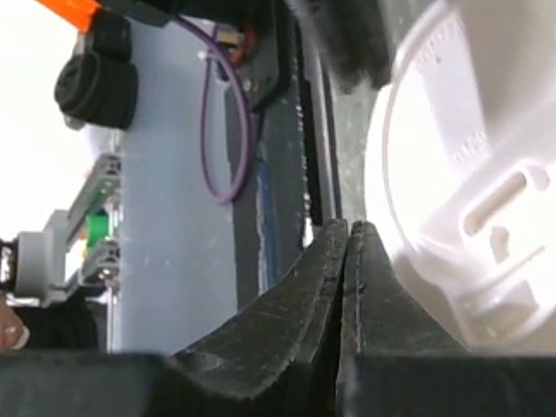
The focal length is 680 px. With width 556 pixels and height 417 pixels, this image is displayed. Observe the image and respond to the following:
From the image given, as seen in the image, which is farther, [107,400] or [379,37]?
[379,37]

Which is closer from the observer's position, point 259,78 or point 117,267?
point 259,78

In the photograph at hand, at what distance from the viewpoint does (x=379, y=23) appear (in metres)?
0.117

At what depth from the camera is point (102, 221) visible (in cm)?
99.9

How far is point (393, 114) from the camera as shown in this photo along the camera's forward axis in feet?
0.514

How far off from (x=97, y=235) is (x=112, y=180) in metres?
0.086

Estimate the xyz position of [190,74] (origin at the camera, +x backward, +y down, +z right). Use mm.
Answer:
(-699, -136, -88)

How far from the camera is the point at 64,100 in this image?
0.879 m

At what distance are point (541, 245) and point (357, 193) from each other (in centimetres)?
28.5

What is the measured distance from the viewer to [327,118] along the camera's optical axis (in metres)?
0.438

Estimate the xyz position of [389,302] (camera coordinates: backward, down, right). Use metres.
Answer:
(-0.096, 0.013, 0.016)

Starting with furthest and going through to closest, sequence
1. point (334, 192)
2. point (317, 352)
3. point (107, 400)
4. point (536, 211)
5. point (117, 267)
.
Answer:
point (117, 267) → point (334, 192) → point (536, 211) → point (317, 352) → point (107, 400)

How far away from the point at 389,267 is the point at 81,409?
8.3 centimetres

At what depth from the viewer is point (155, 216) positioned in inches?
30.39

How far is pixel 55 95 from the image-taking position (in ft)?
2.942

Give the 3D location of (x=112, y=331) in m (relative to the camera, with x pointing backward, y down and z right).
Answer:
(-0.909, 0.154, -0.206)

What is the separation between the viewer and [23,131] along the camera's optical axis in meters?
2.421

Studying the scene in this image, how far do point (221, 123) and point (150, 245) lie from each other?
9.08 inches

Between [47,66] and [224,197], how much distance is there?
2.135 metres

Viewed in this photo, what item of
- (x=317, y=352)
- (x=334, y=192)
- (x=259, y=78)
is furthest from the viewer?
(x=259, y=78)

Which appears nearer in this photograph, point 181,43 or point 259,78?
point 259,78

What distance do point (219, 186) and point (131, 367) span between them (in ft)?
1.828

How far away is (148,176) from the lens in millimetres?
810
